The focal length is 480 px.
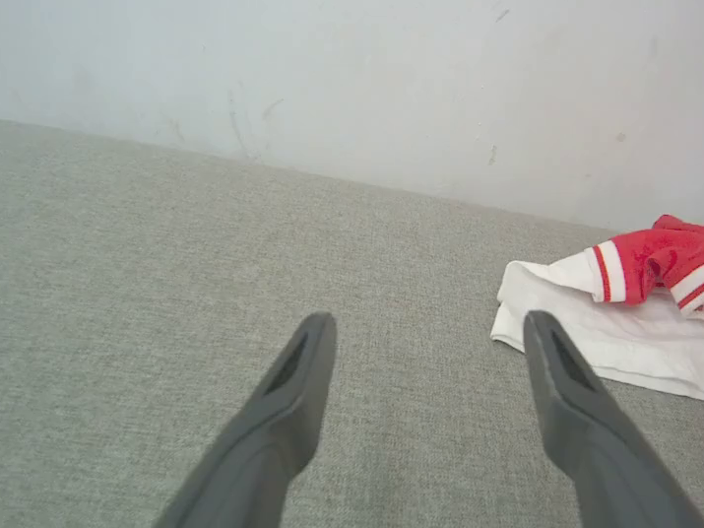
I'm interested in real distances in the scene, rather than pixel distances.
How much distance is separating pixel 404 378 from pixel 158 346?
9.7cm

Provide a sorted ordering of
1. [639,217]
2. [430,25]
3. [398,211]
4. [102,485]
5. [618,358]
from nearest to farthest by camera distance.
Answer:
[102,485]
[618,358]
[398,211]
[430,25]
[639,217]

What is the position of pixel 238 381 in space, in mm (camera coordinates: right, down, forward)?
(-41, 44, 196)

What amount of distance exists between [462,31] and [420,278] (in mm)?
284

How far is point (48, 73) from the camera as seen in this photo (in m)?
0.520

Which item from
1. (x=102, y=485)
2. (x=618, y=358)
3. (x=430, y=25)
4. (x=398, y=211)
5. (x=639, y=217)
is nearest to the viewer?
(x=102, y=485)

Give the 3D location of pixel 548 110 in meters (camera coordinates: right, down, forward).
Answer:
(0.194, -0.153, 0.461)

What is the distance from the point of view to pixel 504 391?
20.1 cm

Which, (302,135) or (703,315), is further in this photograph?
(302,135)

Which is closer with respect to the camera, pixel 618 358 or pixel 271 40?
pixel 618 358

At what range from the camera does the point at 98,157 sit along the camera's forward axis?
14.03 inches

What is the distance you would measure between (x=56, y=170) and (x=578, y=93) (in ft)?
1.399

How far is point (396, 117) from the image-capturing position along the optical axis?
19.33 inches

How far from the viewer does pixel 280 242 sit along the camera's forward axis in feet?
0.916

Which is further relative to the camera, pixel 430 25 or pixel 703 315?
pixel 430 25

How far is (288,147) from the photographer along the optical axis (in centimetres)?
52.9

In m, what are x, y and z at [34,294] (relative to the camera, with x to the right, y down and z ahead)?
(-0.130, 0.012, 0.228)

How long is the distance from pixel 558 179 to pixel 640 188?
9.4 centimetres

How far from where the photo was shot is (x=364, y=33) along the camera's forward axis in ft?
1.472

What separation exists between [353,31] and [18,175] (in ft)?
0.930

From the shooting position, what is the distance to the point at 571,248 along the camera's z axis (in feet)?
1.062

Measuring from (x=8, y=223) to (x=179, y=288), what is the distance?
103mm

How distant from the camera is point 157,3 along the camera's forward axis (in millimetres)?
464
